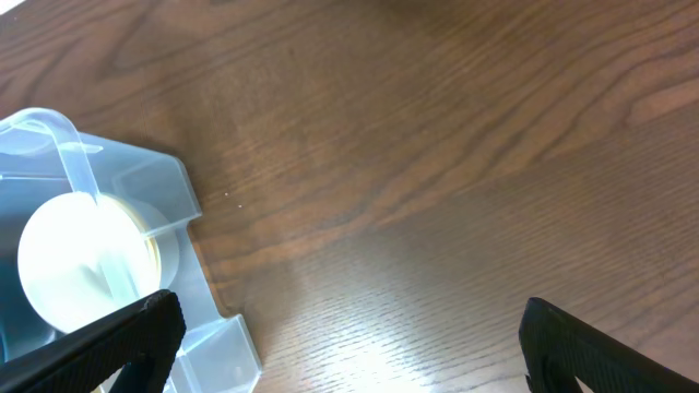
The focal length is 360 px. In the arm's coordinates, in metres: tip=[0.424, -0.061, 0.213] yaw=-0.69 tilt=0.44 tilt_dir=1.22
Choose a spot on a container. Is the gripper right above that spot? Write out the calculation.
Container: at (35, 180)
Where the gripper would land: (386, 230)
Error right in the image ≈ -0.357 m
Error up in the image ≈ 0.043 m
Image right, in the arm's axes = (cos(yaw), sin(yaw)) = (cos(-0.69), sin(-0.69)) = (0.771, -0.637)
Image up, in the arm's axes = (-sin(yaw), cos(yaw)) = (0.637, 0.771)
Move = error right × image right + error up × image up = -0.357 × (0.771, -0.637) + 0.043 × (0.637, 0.771) = (-0.248, 0.261) m
Target = tip + move = (0.424, -0.061) + (-0.248, 0.261) = (0.176, 0.200) m
Distance to move = √((-0.248)² + 0.261²) = 0.360 m
Lined up (within 0.02 m)? 0.360 ≥ 0.02, so no
